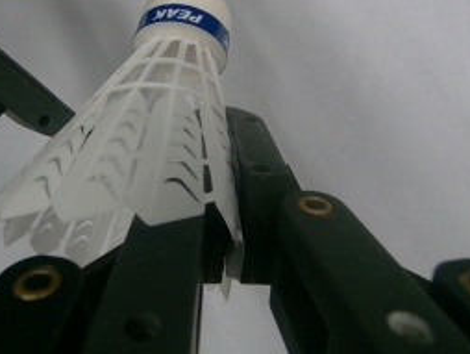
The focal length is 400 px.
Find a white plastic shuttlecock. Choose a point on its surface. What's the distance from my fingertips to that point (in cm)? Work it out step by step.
Where the fingertips would meet: at (219, 155), depth ≈ 11.2 cm
White plastic shuttlecock: at (136, 160), depth ≈ 7.4 cm
Forward = object depth - fingertip depth = 7.4 - 11.2 = -3.8 cm
Right of the fingertips ≈ -1.8 cm
Down from the fingertips ≈ -0.1 cm
Straight-line distance = sqrt(forward^2 + right^2 + down^2) = sqrt((-3.8)^2 + (-1.8)^2 + (-0.1)^2) = 4.2 cm
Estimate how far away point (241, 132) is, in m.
0.093
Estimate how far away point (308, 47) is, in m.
0.178
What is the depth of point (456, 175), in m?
0.149
